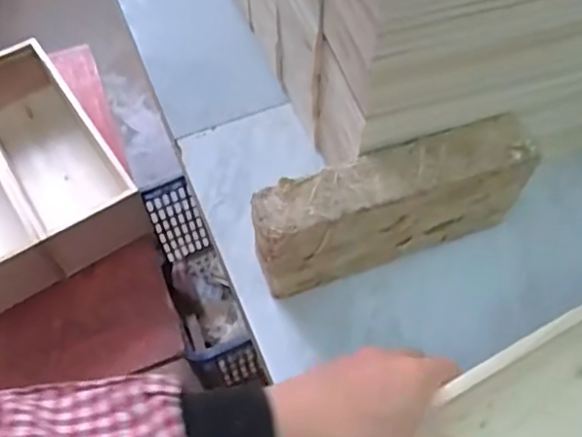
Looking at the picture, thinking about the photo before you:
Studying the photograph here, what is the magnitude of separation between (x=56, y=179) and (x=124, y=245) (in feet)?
0.58

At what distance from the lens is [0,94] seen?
0.89 metres

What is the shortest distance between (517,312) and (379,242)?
0.12 metres

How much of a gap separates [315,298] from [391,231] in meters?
0.09

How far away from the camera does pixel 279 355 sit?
44.8 cm

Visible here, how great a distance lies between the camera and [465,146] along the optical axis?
1.375ft

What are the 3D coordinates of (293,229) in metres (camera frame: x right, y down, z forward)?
(0.002, 0.007, 0.389)

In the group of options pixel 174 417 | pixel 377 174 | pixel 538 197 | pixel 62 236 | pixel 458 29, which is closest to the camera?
pixel 174 417

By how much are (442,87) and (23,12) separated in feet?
5.04

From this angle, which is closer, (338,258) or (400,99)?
(400,99)

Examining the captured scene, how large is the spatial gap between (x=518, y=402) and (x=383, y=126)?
0.723 ft

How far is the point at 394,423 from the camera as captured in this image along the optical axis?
0.29 metres

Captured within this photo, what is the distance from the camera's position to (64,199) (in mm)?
829

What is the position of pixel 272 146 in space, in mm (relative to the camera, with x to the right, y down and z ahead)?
(-17, -68, 560)

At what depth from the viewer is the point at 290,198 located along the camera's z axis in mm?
402

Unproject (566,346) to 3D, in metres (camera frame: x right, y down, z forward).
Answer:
(0.206, 0.096, 0.439)

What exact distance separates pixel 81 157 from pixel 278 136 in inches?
17.32

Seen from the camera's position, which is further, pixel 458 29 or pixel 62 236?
pixel 62 236

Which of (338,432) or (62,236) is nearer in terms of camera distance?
(338,432)

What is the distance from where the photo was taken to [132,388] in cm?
28.3

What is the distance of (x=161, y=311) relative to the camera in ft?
2.37

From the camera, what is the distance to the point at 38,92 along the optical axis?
92.4 cm

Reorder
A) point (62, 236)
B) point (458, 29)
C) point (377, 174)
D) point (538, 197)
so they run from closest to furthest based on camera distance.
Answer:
point (458, 29) → point (377, 174) → point (538, 197) → point (62, 236)
